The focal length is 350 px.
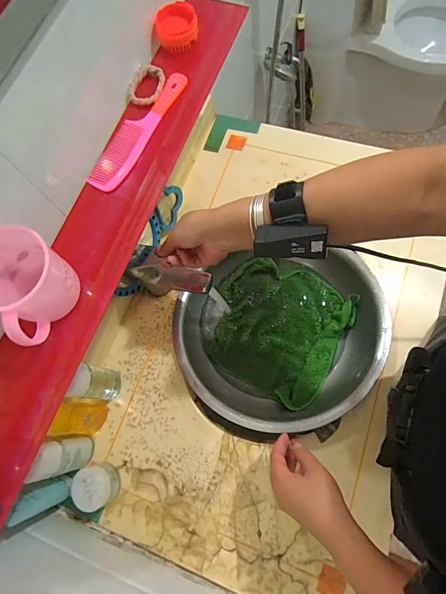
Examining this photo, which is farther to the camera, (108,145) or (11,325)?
(108,145)

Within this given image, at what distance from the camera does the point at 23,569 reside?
400 millimetres

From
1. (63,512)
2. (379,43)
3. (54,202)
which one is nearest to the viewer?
(54,202)

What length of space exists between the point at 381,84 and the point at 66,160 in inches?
54.44

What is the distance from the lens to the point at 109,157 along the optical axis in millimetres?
457

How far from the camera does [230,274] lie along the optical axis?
696mm

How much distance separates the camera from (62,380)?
0.391 metres

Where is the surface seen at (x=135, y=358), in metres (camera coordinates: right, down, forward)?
(-0.154, 0.109, 0.617)

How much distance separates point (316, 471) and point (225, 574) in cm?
25.5

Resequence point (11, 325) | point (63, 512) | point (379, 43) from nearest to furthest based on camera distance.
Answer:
point (11, 325) < point (63, 512) < point (379, 43)

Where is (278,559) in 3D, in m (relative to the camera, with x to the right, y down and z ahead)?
(0.080, 0.379, 0.505)

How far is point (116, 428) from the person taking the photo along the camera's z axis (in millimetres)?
585

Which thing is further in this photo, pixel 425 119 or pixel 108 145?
pixel 425 119

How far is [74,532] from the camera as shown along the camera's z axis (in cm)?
51.6

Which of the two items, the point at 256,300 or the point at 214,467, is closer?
the point at 214,467

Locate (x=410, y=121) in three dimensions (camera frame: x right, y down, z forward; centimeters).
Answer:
(79.7, -74.8, 149.2)

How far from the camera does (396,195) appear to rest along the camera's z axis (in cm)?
31.4

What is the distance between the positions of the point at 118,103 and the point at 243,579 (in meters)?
0.691

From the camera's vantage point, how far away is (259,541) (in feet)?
1.685

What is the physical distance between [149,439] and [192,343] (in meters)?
0.178

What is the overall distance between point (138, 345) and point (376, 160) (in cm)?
46.9

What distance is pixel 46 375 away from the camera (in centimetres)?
38.4

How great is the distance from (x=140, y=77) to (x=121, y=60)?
31mm
